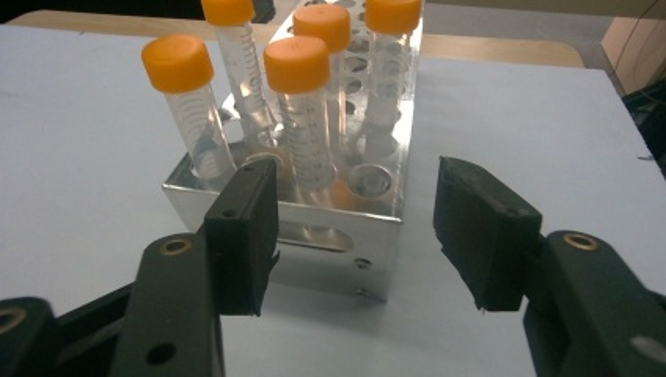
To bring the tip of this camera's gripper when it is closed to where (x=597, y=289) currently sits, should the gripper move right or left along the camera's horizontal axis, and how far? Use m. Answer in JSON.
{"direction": "right", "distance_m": 0.034}

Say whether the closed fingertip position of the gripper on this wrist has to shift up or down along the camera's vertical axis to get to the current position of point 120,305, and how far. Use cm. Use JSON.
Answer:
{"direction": "down", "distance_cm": 1.7}

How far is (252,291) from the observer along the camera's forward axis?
0.08m

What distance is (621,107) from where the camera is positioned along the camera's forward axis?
11.36 inches

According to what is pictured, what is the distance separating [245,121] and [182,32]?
0.38 m

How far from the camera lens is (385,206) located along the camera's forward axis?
0.432 feet

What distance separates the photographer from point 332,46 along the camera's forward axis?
0.12 metres

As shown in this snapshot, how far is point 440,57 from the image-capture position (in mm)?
357

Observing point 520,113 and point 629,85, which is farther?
point 629,85

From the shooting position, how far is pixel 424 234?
0.21 m

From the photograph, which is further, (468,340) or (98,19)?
(98,19)

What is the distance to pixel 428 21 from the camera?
77.63 inches

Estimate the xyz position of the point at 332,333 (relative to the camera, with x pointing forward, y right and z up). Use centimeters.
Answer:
(17.0, 0.0, -7.3)

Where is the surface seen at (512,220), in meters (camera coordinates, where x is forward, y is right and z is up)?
(0.071, 0.038, -0.007)

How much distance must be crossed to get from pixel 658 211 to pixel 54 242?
0.39 metres

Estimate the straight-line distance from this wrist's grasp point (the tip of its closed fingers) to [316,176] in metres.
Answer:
0.03

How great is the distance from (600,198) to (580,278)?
0.704 feet

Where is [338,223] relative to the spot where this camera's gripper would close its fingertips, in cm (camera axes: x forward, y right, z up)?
(2.1, -0.6, -0.7)

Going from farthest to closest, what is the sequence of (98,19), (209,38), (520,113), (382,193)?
1. (98,19)
2. (209,38)
3. (520,113)
4. (382,193)

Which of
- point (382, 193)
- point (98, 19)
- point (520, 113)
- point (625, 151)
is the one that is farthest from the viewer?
point (98, 19)

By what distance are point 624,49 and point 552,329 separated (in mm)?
2063

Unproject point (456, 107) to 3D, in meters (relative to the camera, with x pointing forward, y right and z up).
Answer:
(0.297, 0.108, 0.070)

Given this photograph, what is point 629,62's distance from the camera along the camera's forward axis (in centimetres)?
149.2

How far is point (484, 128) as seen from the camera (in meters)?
0.28

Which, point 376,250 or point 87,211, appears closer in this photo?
point 376,250

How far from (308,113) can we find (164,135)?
0.21m

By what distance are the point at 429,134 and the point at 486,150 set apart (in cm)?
4.4
